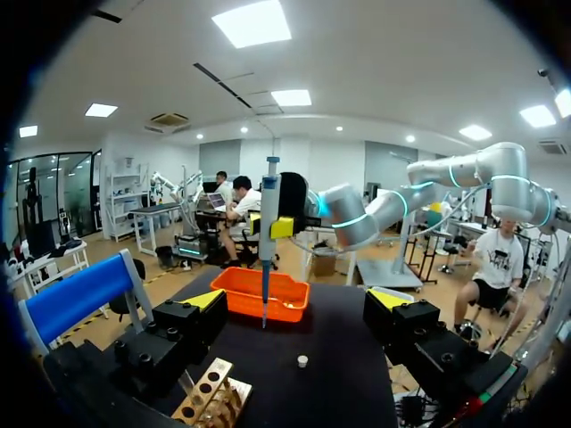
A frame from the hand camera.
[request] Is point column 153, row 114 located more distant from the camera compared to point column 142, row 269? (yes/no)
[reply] Yes.
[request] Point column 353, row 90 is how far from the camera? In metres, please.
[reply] 2.25m.
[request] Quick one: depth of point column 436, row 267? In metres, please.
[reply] 2.53m.
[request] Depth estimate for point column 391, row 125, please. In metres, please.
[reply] 3.16m.
